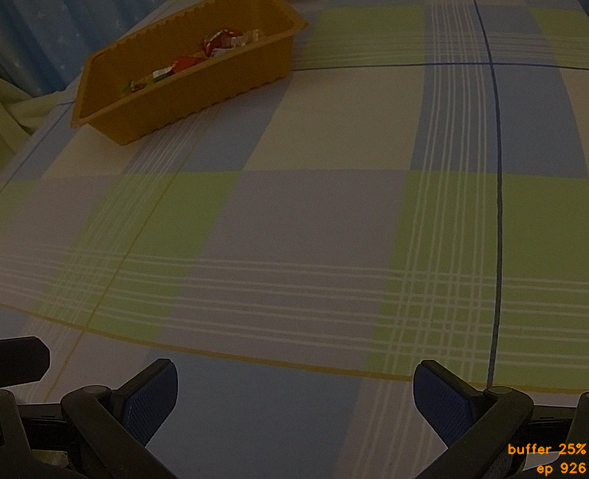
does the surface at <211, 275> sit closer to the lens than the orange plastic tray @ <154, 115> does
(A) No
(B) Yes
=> (B)
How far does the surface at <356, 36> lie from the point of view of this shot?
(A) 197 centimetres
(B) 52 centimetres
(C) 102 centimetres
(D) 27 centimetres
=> (B)
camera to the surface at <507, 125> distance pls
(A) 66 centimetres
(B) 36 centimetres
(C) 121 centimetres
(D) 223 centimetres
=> (B)
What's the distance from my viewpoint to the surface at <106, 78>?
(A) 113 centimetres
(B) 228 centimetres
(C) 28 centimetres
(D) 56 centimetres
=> (D)
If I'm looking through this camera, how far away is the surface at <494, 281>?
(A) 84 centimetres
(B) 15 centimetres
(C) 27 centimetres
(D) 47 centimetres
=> (C)
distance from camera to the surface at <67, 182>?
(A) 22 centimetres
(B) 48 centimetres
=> (B)
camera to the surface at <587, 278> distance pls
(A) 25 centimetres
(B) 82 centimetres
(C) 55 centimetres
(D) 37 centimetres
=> (A)
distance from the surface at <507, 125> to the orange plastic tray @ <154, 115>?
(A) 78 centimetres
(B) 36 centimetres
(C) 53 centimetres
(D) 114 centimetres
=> (B)
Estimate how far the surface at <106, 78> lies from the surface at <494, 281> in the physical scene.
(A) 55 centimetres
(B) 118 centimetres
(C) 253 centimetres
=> (A)
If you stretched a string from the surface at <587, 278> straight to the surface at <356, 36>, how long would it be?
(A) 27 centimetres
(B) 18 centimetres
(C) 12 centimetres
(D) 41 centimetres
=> (D)
